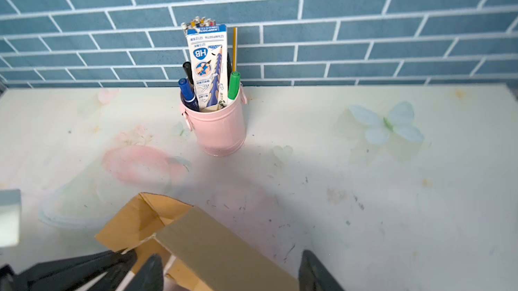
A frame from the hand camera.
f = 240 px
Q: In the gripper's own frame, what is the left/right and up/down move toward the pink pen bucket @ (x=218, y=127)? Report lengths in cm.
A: Left by 1.0 centimetres, down by 7.4 centimetres.
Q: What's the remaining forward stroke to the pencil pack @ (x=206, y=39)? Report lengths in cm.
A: Approximately 24.9 centimetres.
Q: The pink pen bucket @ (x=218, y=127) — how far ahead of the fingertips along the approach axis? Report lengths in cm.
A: Approximately 26.5 centimetres.
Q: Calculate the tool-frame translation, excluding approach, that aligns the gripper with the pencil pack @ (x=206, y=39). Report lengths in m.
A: Left by 0.022 metres, up by 0.049 metres.
